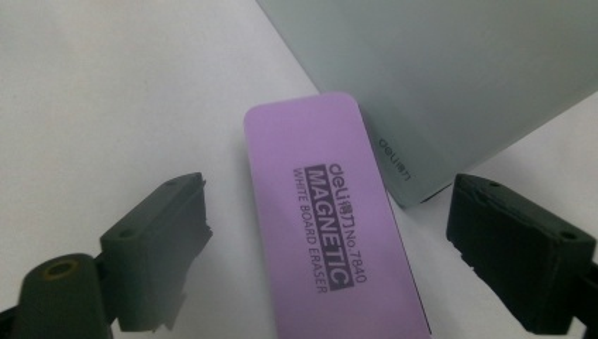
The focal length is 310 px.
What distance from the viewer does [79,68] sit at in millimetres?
168

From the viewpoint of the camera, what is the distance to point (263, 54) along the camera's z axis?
175 mm

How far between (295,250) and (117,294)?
58 mm

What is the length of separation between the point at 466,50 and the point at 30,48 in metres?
0.221

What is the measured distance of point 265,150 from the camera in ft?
0.404

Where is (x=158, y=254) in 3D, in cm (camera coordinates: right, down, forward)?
(-3.2, 1.9, 6.9)

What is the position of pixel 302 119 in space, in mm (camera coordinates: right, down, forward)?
(2, -21, 128)

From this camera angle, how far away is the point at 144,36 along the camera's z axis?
0.178m

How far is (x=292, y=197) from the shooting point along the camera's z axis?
0.116 metres

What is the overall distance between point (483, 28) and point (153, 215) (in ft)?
0.359

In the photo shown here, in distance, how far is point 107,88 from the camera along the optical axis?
0.164 metres

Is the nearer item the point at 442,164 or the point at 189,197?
the point at 189,197

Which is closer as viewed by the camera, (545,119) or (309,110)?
(545,119)

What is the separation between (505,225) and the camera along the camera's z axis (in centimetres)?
7.4

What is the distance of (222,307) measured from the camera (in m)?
0.126

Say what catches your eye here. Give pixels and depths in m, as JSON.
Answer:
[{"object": "eraser", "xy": [325, 233], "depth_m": 0.111}]

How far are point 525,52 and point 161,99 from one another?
0.515 feet

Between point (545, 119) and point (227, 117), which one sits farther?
point (227, 117)
